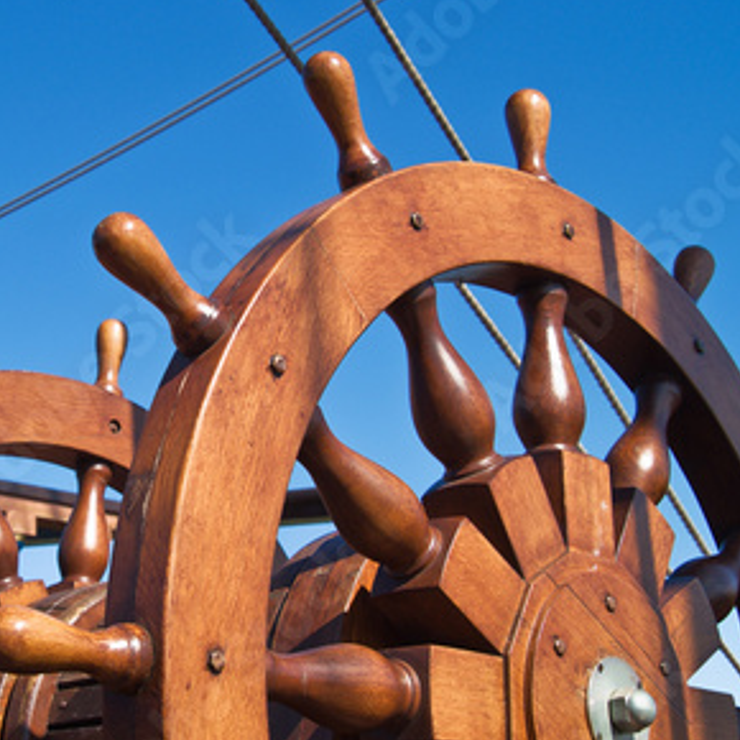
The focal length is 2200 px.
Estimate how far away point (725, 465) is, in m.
2.915
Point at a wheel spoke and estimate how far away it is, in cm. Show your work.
Pixel: (547, 376)
Edges: (542, 284), (549, 447)
Size in pixels = √((549 - 542)² + (447 - 284)²) = 163 px
Actual size ≈ 19.5 cm
Distance from the camera = focal length × actual size / size in pixels = 2200 × 19.5 / 163 = 263.2 cm
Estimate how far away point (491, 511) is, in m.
2.430
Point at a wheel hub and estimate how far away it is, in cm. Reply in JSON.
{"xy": [618, 713], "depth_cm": 240.0}
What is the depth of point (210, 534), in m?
2.119
